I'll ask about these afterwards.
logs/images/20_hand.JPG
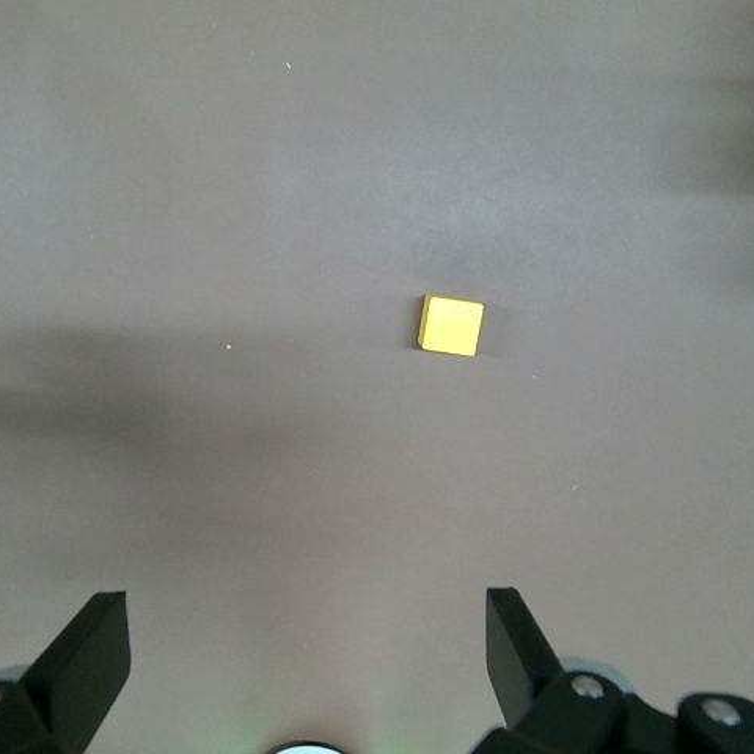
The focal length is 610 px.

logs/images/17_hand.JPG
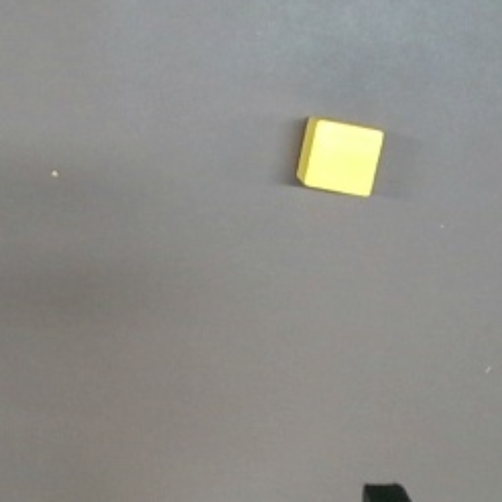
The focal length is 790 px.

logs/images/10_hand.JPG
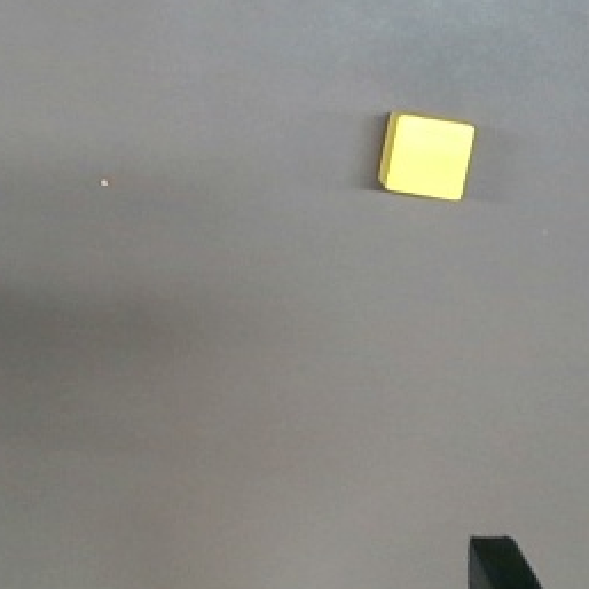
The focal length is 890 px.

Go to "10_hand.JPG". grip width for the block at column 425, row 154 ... 59 millimeters
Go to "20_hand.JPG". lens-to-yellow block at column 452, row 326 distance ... 567 millimeters
